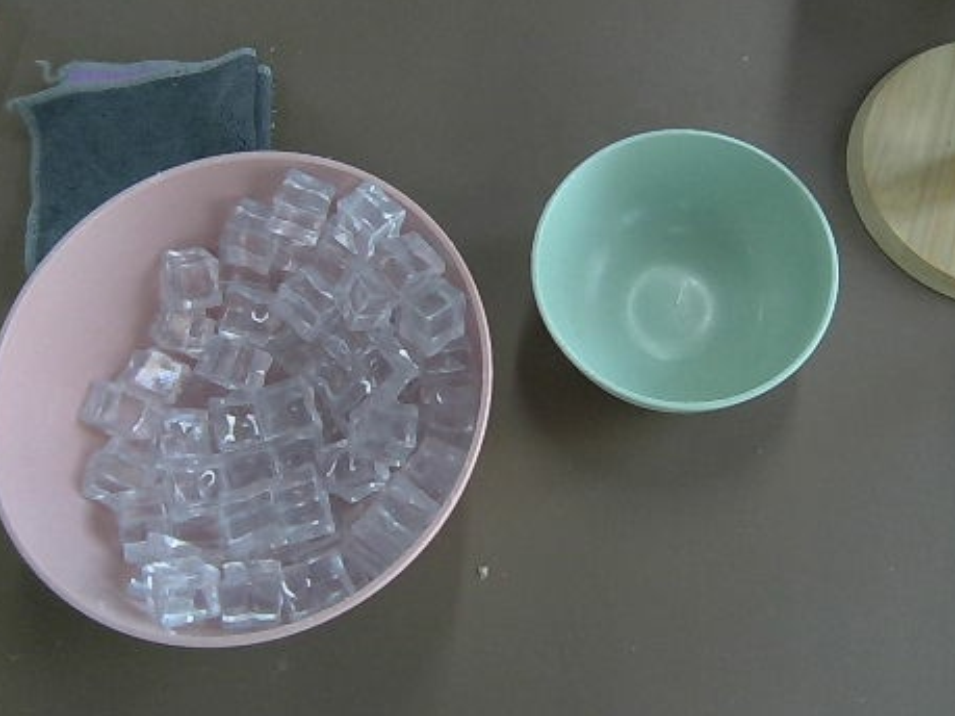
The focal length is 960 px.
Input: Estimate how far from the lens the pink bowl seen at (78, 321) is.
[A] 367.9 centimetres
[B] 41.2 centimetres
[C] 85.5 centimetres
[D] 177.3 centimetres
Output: [B] 41.2 centimetres
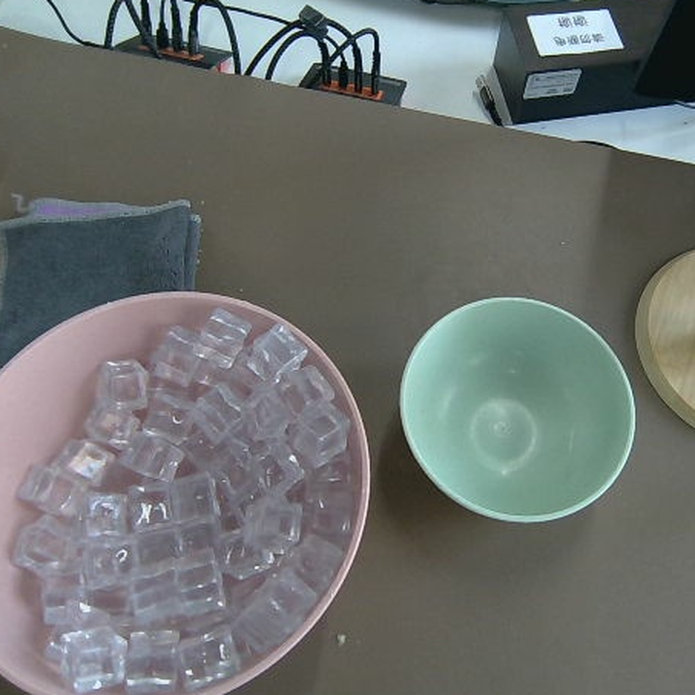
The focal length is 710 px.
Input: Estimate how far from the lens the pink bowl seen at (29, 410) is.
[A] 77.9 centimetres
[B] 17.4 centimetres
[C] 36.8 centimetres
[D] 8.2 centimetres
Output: [C] 36.8 centimetres
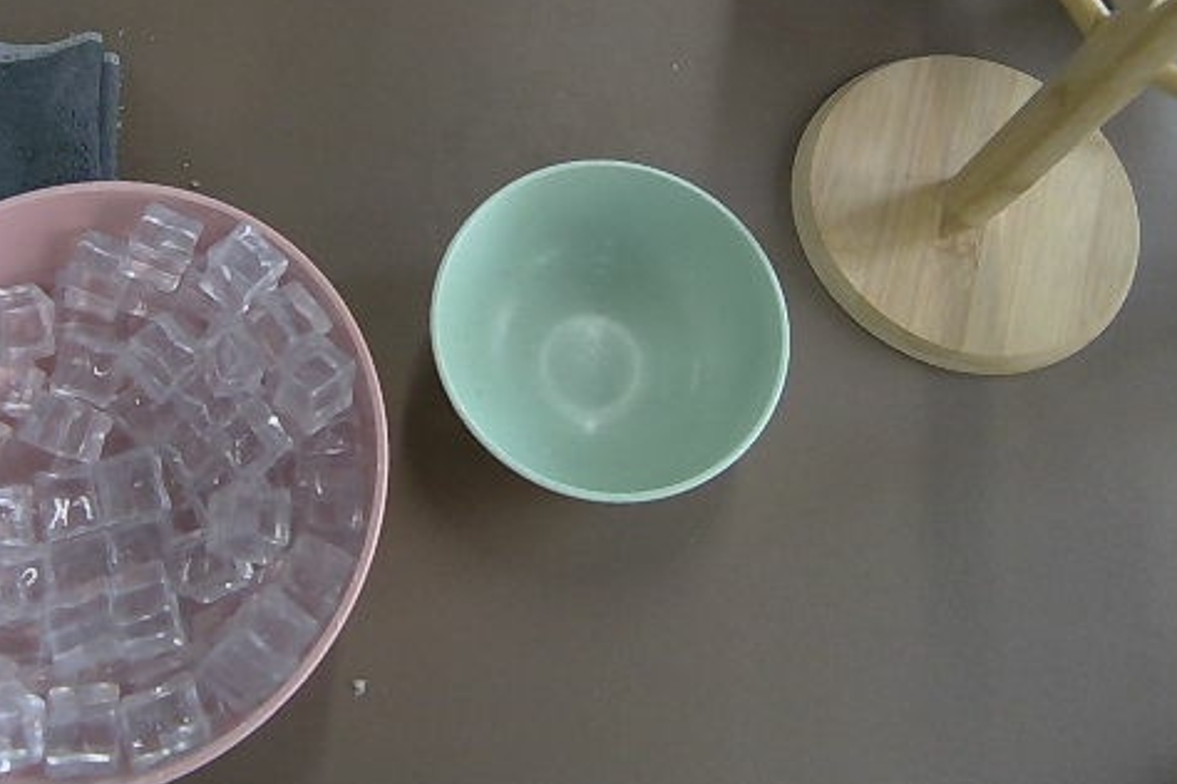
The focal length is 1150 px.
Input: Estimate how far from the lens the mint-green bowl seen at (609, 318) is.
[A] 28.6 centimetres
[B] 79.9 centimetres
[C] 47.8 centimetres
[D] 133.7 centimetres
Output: [C] 47.8 centimetres
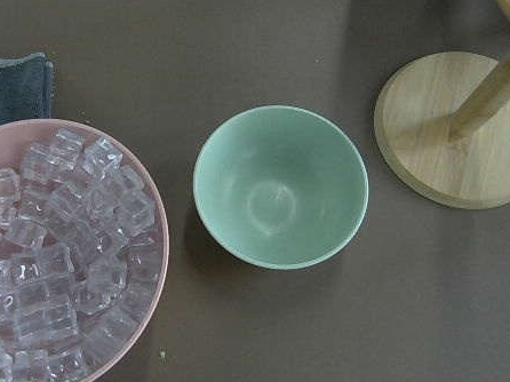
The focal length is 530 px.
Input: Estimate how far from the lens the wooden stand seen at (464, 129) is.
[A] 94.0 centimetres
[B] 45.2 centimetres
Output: [B] 45.2 centimetres
